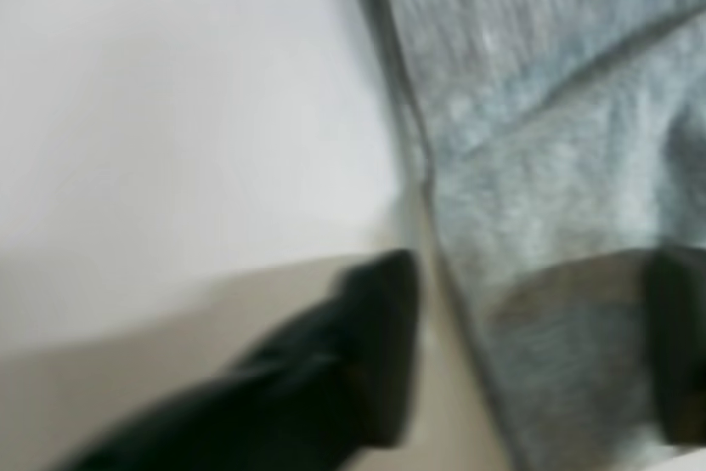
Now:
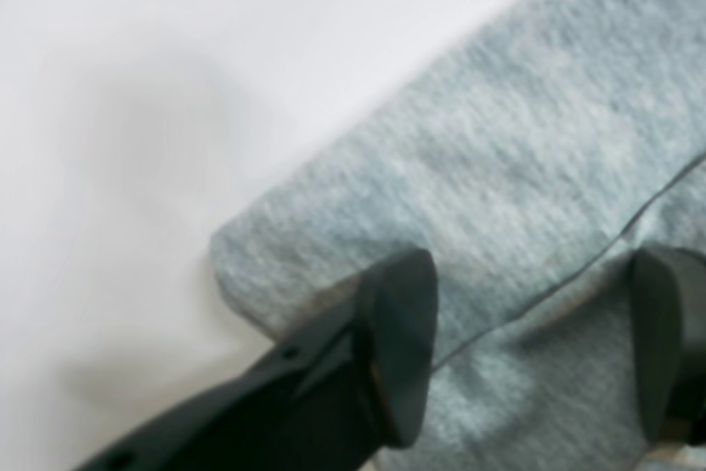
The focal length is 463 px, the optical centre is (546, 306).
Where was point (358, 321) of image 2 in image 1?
on the gripper
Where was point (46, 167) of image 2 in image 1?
out of view
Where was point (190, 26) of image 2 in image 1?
out of view
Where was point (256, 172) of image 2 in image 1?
out of view
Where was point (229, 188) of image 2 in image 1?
out of view
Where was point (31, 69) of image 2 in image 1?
out of view
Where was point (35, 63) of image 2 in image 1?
out of view
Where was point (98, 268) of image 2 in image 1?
out of view
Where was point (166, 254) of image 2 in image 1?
out of view
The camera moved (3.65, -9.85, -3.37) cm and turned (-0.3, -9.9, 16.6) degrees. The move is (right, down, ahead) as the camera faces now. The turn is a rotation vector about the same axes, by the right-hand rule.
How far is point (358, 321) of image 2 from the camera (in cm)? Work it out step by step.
In image 1: it moves with the camera, so can't triangulate
Estimated depth ~ 8.4 cm
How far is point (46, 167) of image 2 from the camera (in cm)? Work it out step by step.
In image 1: out of view, so can't triangulate
Estimated depth ~ 15.2 cm
